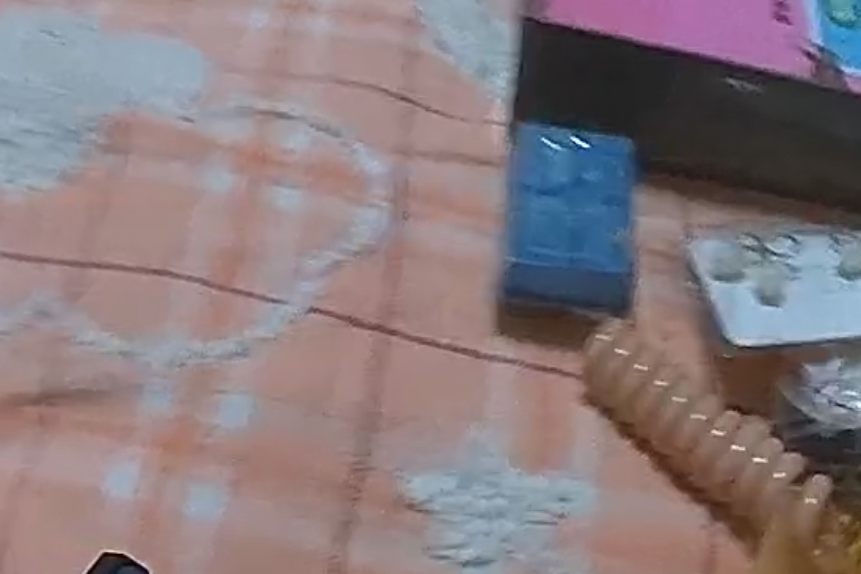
What would a ruler say the blue box seen at (x=571, y=236) is, lengthwise (cm)? Number only. Answer: 4.4
What is the depth value of the blue box seen at (x=571, y=236) (cm)? Number only. Answer: 21.8
Please work out how wide the blue box seen at (x=571, y=236) is. Measure in cm. Number only. Answer: 2.9
